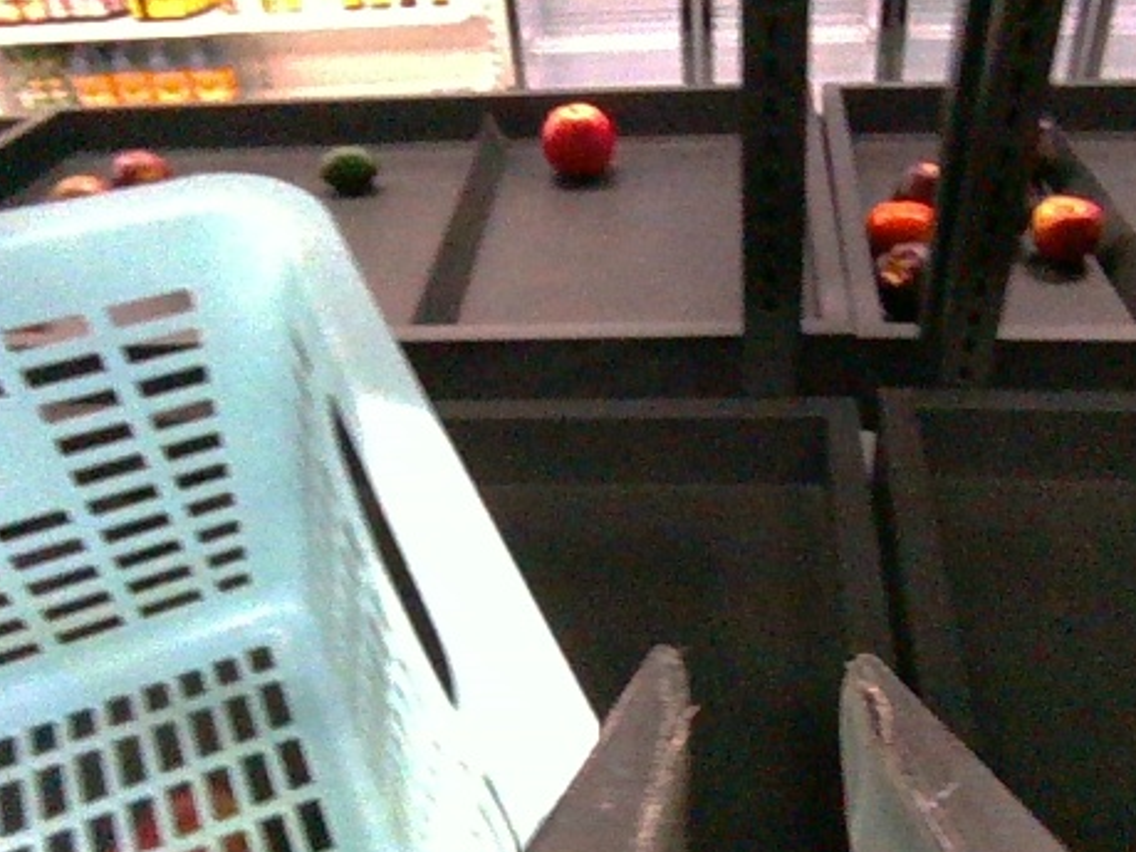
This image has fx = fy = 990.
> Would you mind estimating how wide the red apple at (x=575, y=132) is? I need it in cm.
9.4 cm.
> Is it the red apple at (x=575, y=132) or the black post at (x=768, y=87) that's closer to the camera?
The black post.
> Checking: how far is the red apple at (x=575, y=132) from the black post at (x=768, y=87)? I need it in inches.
25.3 in.
